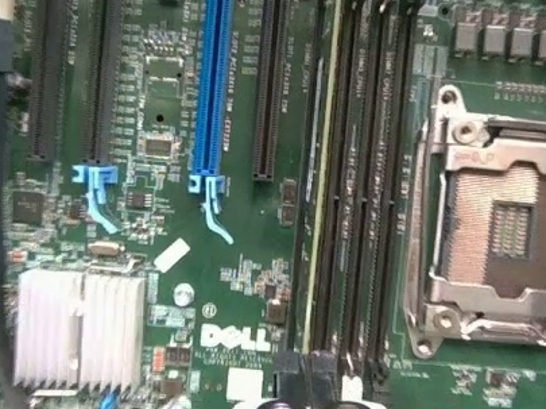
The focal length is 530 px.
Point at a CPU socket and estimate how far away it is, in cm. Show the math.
Position in the image: (512, 193)
Edges: (503, 342), (519, 118)
Apparent size = √((519 − 503)² + (342 − 118)²) = 225 px
Real size ≈ 8.4 cm
Distance = focal length × real size / apparent size = 530 × 8.4 / 225 = 19.8 cm
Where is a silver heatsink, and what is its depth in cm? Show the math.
Position in the image: (78, 335)
Edges: (16, 326), (142, 333)
Apparent size = √((142 − 16)² + (333 − 326)²) = 126 px
Real size ≈ 4.6 cm
Distance = focal length × real size / apparent size = 530 × 4.6 / 126 = 19.3 cm
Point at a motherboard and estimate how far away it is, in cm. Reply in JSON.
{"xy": [321, 95], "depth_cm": 19.7}
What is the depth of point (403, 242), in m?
0.199
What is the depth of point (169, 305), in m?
0.202
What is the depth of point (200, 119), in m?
0.190
